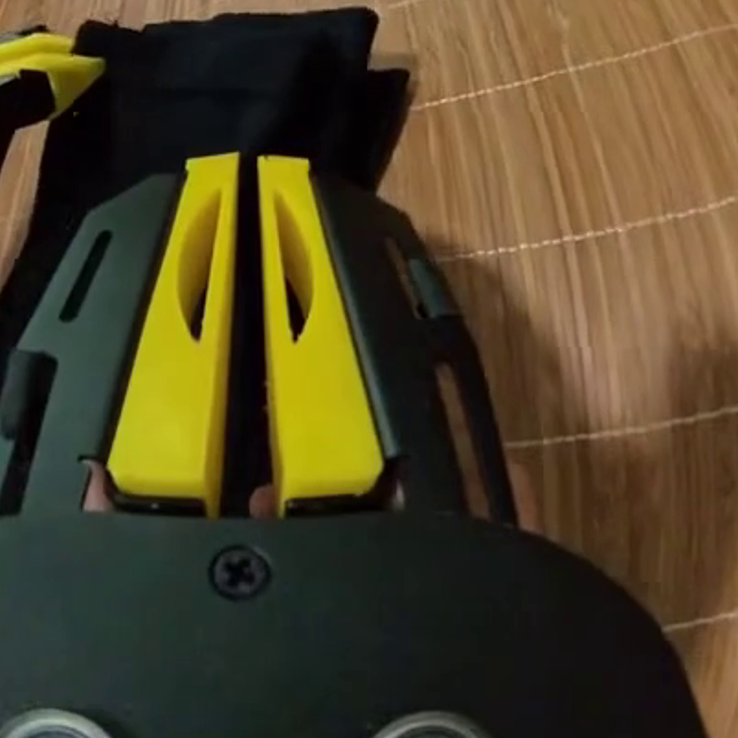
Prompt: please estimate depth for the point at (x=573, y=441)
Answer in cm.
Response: 20 cm

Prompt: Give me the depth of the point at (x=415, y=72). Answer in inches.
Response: 9 in

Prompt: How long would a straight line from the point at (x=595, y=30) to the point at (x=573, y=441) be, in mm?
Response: 181 mm

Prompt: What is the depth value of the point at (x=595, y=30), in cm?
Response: 20 cm

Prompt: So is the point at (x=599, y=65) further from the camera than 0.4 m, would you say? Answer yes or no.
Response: No

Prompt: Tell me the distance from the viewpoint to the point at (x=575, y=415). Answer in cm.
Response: 20 cm

